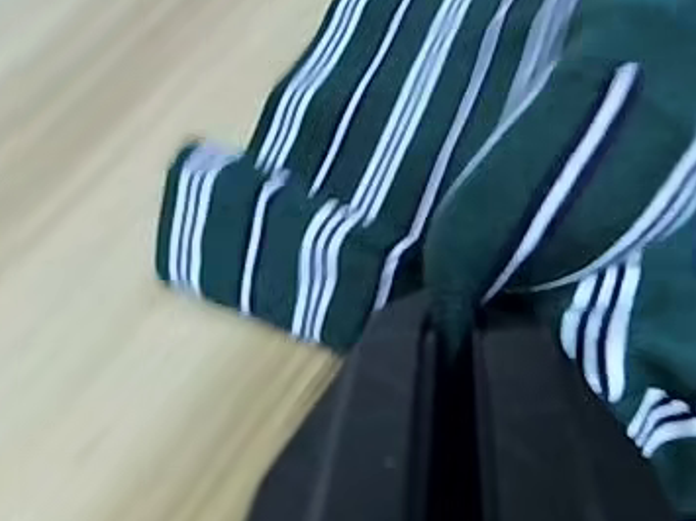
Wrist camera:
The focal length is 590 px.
The estimated depth of the spot at (426,2) from the camera is 21.2 cm.
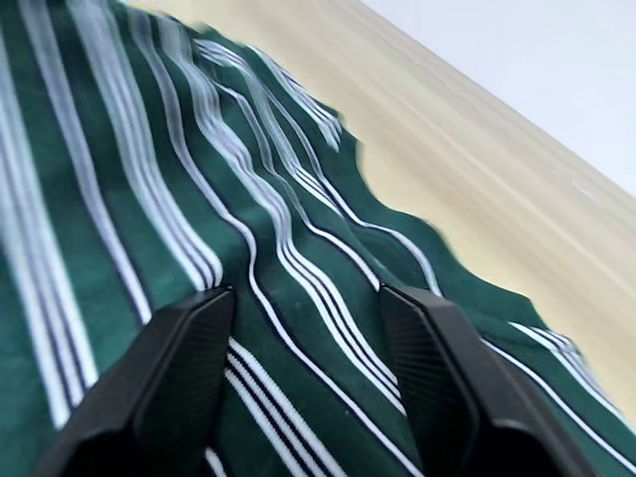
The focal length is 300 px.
The estimated depth of the spot at (295,390) from the camera is 8.5 cm.
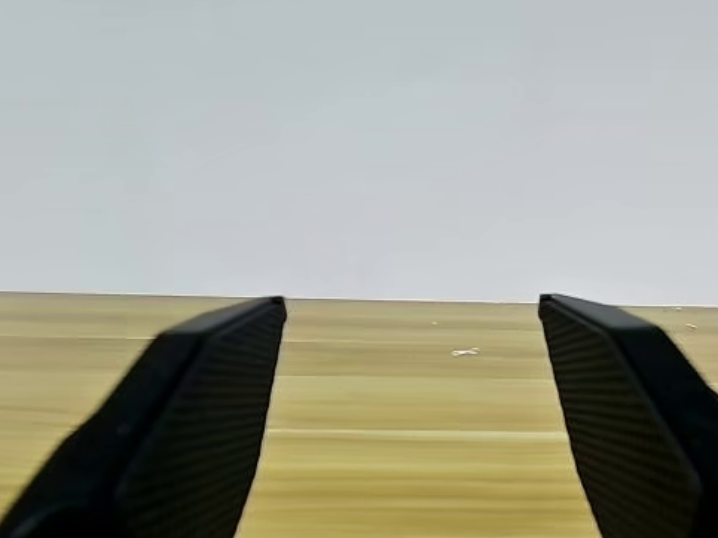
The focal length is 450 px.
The estimated depth of the spot at (9,404) from the camera is 34.7 cm.
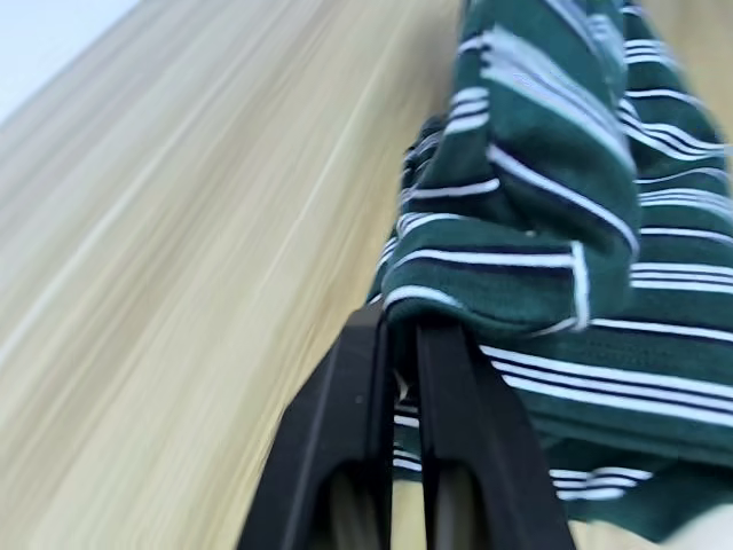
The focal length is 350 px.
The estimated depth of the spot at (368,368) from the camera is 6.4 cm.
